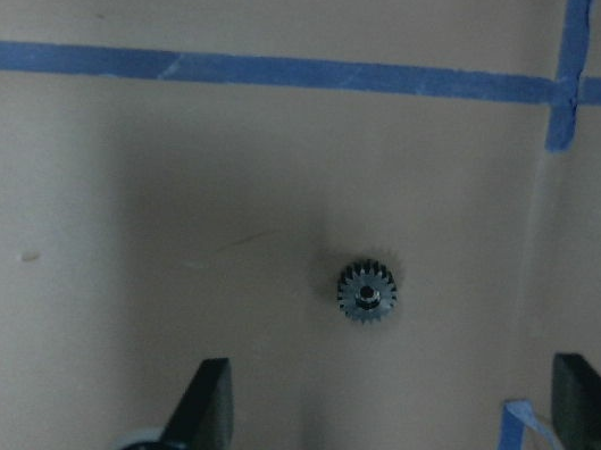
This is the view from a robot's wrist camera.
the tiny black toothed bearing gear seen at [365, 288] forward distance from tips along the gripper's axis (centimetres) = 3.6
